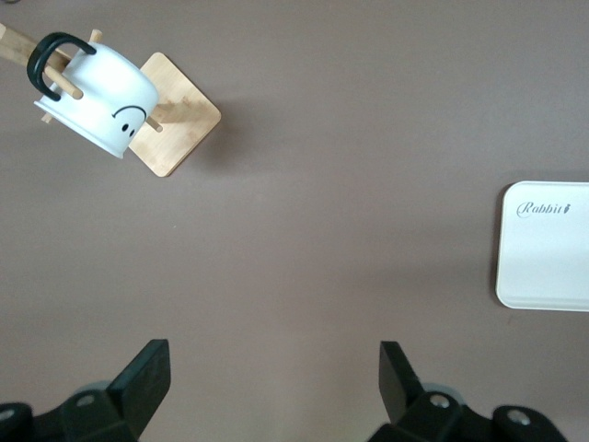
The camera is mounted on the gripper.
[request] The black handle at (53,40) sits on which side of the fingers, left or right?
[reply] Confirmed: left.
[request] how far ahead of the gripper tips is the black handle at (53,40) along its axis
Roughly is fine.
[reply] Estimated 7 inches.
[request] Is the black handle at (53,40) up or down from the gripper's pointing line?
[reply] Move up.
